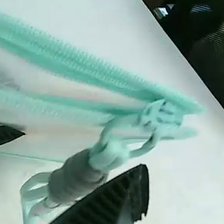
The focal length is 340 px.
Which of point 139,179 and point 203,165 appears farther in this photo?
point 203,165

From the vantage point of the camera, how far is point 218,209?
1.375 feet

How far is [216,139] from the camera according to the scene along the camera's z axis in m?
0.488

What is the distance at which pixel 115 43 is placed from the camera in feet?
1.562

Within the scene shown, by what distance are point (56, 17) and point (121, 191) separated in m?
0.361

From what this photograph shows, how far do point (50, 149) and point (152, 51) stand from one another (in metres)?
0.240

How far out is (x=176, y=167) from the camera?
0.421m

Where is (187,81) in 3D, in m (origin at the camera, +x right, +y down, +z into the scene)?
(0.115, -0.047, 0.521)

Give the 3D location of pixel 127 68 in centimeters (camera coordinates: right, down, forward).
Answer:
(2.1, -5.8, 46.3)

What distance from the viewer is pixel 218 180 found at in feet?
1.468

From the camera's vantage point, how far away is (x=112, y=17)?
50.0cm

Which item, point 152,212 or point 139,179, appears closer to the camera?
point 139,179

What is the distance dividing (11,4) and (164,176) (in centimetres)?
26.1

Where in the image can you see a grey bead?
(77, 174)

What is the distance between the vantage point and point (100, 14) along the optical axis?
0.490m

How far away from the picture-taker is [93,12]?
48.4 centimetres

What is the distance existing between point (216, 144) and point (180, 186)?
11.0 cm
